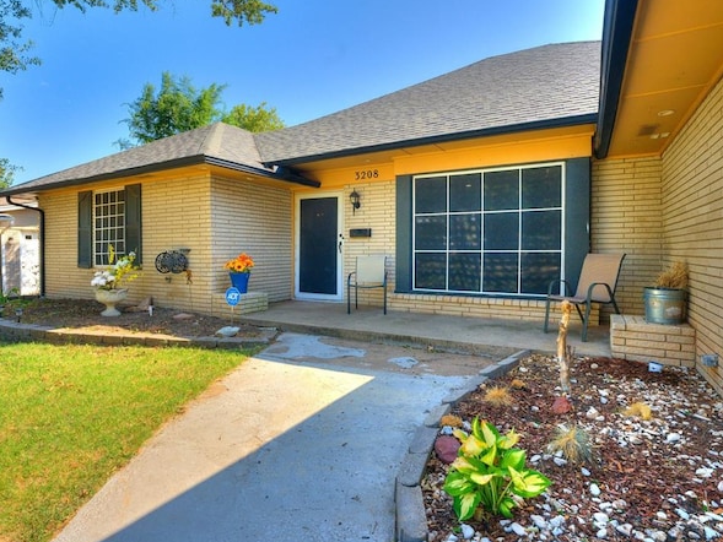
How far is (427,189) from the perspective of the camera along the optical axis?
6545mm

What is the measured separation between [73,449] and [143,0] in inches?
255

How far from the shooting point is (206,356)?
4.45 m

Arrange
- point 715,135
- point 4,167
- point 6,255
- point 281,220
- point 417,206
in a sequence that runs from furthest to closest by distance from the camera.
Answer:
point 4,167, point 6,255, point 281,220, point 417,206, point 715,135

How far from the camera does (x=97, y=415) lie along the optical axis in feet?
9.87

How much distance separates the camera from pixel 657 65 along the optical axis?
289 centimetres

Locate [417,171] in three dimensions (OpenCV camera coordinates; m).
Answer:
(0.89, -1.58, 6.53)

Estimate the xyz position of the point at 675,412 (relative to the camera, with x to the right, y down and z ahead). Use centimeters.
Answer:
(203, 92, 273)

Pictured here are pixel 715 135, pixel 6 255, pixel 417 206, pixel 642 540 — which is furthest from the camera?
pixel 6 255

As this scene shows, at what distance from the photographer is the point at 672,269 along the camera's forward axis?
13.8ft

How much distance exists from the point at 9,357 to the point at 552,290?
6.84 meters

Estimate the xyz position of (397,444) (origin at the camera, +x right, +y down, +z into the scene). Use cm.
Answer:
(21, 104, 251)

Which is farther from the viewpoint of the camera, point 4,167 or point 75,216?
point 4,167

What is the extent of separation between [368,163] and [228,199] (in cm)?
244

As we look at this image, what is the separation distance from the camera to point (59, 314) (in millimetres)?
6877

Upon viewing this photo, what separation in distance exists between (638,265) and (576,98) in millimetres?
2332

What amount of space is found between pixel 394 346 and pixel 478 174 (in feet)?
9.78

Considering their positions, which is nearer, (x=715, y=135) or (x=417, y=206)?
(x=715, y=135)

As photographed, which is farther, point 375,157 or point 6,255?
point 6,255

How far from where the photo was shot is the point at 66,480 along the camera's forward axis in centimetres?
221

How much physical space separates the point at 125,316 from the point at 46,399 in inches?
133

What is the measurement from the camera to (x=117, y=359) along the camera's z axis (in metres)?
4.49

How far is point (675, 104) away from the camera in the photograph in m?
3.63
